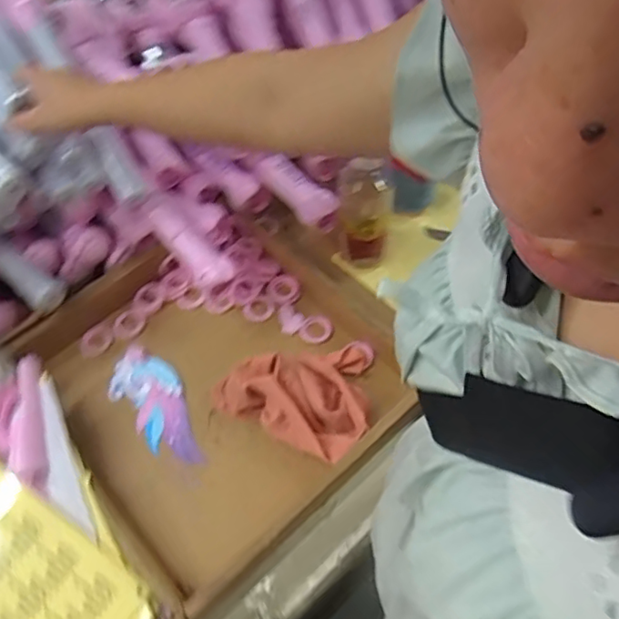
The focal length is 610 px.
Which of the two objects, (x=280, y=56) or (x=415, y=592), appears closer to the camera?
(x=415, y=592)

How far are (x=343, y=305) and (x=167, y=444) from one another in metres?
0.257

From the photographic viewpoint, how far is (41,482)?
62.4 centimetres

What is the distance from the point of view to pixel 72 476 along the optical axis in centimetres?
62.9

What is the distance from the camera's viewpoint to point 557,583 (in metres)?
0.225

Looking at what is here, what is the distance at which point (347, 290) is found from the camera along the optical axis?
2.397 feet

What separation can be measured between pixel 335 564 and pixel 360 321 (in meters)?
0.265

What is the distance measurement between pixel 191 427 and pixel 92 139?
338 millimetres

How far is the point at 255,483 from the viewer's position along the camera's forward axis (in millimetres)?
645

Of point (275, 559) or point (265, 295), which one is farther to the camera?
point (265, 295)

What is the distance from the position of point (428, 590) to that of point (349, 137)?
0.290m

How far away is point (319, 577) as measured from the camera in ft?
2.002

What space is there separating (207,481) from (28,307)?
31.7 cm

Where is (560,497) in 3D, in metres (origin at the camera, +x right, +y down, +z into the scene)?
(0.098, 0.073, 0.236)

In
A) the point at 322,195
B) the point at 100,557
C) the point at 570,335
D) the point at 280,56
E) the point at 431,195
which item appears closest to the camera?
the point at 570,335

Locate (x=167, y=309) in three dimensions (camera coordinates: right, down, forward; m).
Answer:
(-0.183, -0.001, 0.781)

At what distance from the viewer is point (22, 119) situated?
0.616 m

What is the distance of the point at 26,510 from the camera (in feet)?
2.011

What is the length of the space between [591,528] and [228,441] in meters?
0.531

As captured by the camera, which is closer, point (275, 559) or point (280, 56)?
point (280, 56)

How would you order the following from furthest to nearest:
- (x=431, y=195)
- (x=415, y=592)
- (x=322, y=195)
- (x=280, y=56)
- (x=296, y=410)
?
(x=431, y=195) → (x=322, y=195) → (x=296, y=410) → (x=280, y=56) → (x=415, y=592)

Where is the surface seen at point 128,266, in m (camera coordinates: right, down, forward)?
(-0.224, -0.054, 0.753)

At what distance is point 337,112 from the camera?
0.418 m
